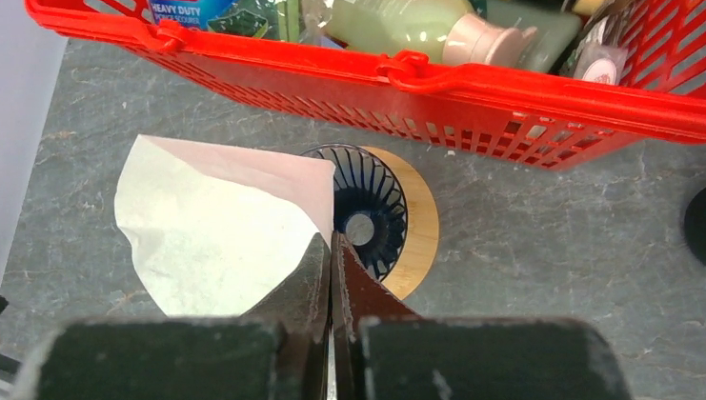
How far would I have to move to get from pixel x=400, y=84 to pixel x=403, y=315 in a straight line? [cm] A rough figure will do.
14

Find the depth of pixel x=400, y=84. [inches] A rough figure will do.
8

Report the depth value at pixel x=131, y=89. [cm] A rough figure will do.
56

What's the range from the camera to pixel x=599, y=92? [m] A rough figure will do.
0.17

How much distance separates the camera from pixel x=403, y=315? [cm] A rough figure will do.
8

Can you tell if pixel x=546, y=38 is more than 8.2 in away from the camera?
Yes.

